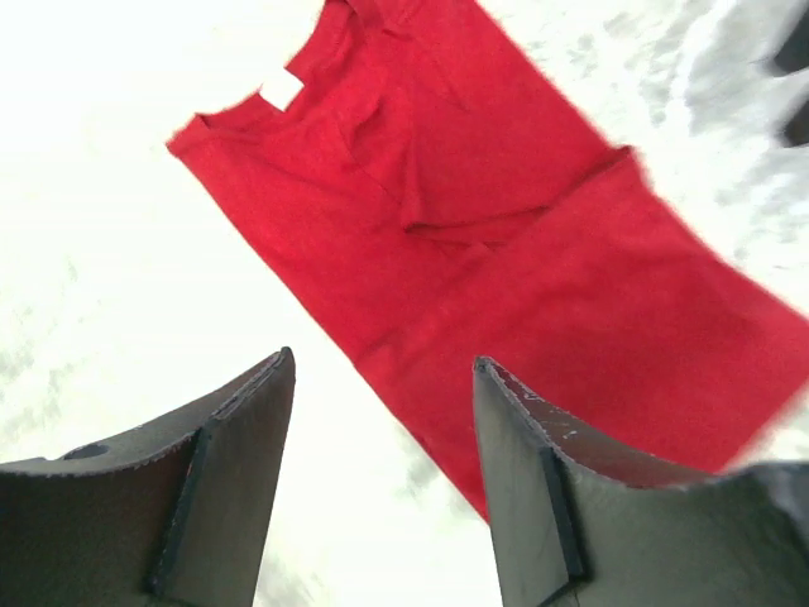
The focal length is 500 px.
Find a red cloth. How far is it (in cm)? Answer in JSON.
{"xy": [434, 201], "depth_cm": 35.1}
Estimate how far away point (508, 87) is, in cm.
37.1
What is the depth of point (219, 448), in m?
0.088
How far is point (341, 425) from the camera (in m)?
0.337
